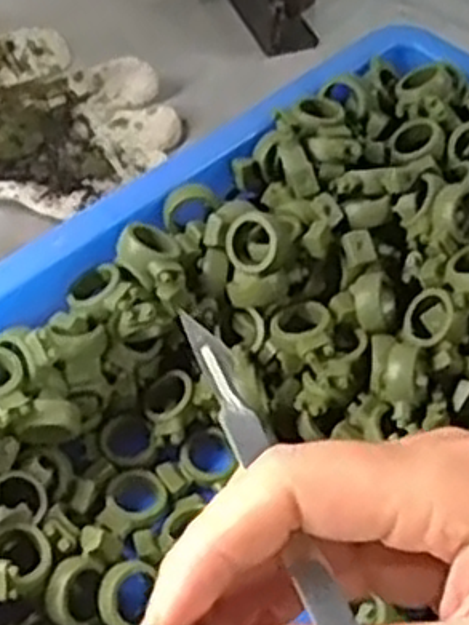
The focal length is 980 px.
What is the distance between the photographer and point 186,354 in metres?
0.449

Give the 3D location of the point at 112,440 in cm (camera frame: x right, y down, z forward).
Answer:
(-5.5, 5.8, 44.3)

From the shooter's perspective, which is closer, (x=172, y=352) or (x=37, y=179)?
(x=172, y=352)

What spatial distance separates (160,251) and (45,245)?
5.0 centimetres

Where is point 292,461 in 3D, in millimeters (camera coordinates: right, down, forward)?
(13, 34, 227)

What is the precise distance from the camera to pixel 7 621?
38.3 centimetres

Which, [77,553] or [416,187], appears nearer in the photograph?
[77,553]

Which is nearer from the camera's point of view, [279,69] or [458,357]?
[458,357]

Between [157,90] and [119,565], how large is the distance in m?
0.311

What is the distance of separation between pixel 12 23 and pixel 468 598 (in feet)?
1.782

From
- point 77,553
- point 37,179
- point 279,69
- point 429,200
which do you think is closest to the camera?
point 77,553

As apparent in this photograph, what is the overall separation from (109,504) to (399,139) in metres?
0.224

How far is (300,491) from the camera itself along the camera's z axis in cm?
22.3

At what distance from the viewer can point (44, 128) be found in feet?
1.890

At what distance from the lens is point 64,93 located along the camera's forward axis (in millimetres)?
595

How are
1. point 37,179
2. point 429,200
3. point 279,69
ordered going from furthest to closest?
point 279,69 → point 37,179 → point 429,200

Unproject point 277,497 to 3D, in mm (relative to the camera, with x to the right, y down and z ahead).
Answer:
(10, 42, 224)

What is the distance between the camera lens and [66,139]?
0.574 meters

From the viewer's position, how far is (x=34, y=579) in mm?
373

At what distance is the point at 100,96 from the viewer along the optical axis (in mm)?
596

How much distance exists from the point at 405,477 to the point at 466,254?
8.69 inches

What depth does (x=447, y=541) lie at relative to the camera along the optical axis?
0.726 ft

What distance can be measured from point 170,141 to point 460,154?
18.4 centimetres
